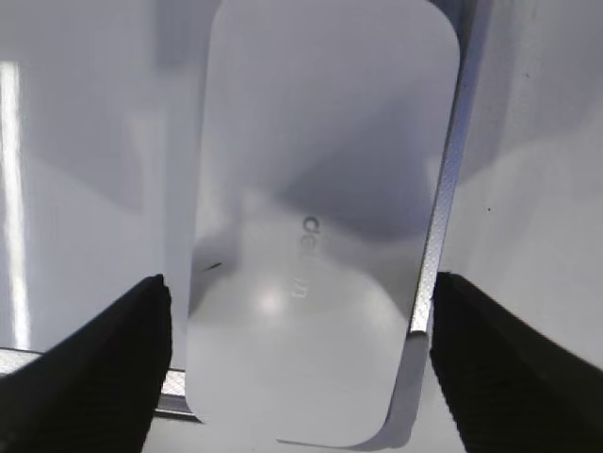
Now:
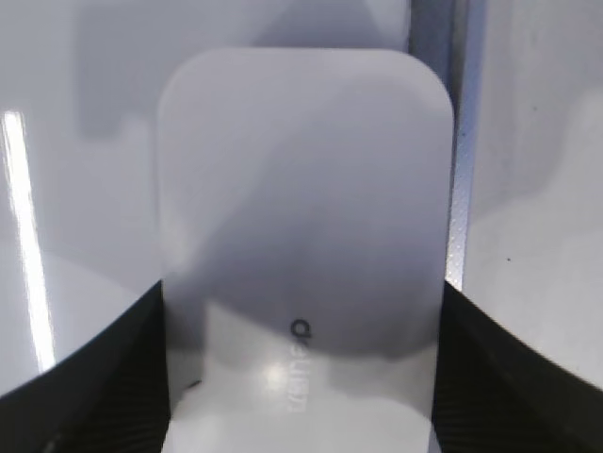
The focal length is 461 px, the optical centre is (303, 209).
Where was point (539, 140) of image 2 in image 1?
[527, 107]
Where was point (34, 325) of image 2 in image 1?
[61, 224]
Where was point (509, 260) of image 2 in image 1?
[488, 212]
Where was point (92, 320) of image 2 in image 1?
[115, 226]
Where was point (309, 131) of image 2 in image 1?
[338, 59]
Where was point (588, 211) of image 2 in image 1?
[561, 176]
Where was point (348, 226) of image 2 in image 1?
[360, 144]
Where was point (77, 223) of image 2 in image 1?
[113, 134]
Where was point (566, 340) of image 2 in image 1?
[529, 289]
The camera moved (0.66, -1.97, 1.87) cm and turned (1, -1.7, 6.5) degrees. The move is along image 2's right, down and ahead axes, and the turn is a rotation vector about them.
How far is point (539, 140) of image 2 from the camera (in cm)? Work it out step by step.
In image 1: (527, 107)
Lens distortion: small
Without the rotation = (527, 107) rotated by (-1, 1.7, -6.5) degrees = (530, 88)
Disparity in y = 88 − 140 = -52 px
Pixels from centre = 88 − 209 = -121 px
Depth = (focal length × move down − pixels from centre × move ahead) ÷ disparity = (461 × (-1.97) − (-121) × 1.87) ÷ (-52) = (-908.17 − (-226.27)) ÷ (-52) = -681.9 ÷ (-52) = 13.1 cm
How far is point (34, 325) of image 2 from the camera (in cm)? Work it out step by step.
In image 1: (61, 224)
Lens distortion: small
Without the rotation = (61, 224) rotated by (-1, 1.7, -6.5) degrees = (82, 258)
Disparity in y = 258 − 325 = -67 px
Pixels from centre = 258 − 209 = 49 px
Depth = (focal length × move down − pixels from centre × move ahead) ÷ disparity = (461 × (-1.97) − 49 × 1.87) ÷ (-67) = (-908.17 − 91.63) ÷ (-67) = -999.8 ÷ (-67) = 14.9 cm
